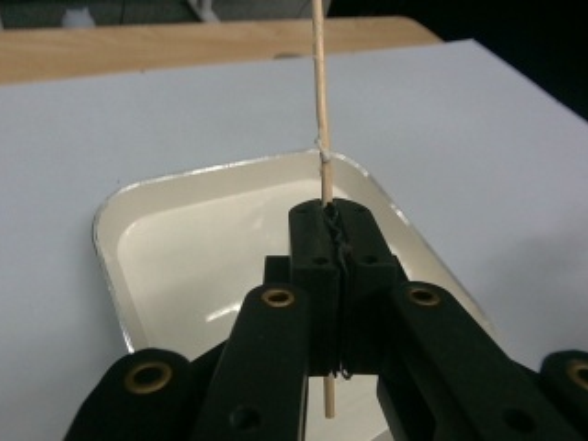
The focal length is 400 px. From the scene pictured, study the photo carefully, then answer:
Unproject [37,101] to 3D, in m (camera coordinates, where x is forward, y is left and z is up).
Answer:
(0.232, 0.152, 0.070)

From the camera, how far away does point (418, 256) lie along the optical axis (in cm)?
21.2

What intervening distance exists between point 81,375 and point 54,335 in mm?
21

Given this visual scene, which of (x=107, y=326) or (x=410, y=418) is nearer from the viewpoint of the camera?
(x=410, y=418)

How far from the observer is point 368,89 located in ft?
1.116

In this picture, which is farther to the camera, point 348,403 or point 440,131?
point 440,131

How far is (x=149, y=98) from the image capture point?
26.0 centimetres

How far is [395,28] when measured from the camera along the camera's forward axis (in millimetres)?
477

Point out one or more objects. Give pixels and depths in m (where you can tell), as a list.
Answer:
- tray (175, 239): 0.195 m
- thin wooden skewer (322, 90)

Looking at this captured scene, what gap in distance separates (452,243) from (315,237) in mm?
184

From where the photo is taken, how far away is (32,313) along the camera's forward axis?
0.520 feet

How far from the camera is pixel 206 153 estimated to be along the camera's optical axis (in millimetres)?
242

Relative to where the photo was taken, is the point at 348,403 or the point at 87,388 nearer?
the point at 87,388

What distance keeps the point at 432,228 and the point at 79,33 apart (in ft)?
1.021

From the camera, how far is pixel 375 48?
0.429m

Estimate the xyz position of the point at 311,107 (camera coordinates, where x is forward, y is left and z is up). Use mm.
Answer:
(301, -13, 85)

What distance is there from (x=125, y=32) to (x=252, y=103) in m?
0.149

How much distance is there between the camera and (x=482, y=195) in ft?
0.945
